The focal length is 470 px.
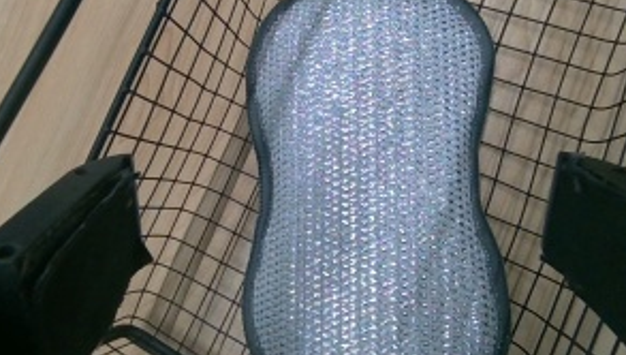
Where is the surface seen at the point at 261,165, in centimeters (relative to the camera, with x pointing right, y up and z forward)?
(-2.0, 0.5, 18.3)

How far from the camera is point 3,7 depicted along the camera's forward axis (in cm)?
24.9

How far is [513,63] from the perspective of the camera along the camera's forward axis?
19.2 centimetres

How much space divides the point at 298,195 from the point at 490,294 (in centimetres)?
7.5

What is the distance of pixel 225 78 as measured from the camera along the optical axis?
218 mm

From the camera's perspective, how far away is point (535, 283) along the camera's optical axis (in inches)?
7.17

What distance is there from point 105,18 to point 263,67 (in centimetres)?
10.8

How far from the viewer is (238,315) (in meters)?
0.207

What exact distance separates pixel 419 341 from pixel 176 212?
120 mm

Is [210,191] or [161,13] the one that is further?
[210,191]

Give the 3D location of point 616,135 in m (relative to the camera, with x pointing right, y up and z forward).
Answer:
(0.116, 0.016, 0.182)

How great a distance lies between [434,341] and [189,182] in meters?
0.124

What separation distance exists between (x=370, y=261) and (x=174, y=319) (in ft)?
0.334

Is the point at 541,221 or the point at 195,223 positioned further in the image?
the point at 195,223

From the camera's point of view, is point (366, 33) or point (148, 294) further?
point (148, 294)

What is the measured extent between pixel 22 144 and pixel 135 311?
4.28 inches

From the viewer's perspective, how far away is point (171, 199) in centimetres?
21.8

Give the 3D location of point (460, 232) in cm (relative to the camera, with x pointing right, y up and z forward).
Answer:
(5.1, -1.9, 16.7)

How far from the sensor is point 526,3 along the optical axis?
0.193m

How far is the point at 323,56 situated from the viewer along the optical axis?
179 mm

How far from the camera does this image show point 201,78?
0.721ft

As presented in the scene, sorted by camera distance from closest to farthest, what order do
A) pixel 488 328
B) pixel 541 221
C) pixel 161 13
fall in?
pixel 161 13 < pixel 488 328 < pixel 541 221

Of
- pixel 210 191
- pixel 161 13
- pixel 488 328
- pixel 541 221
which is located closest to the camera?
pixel 161 13
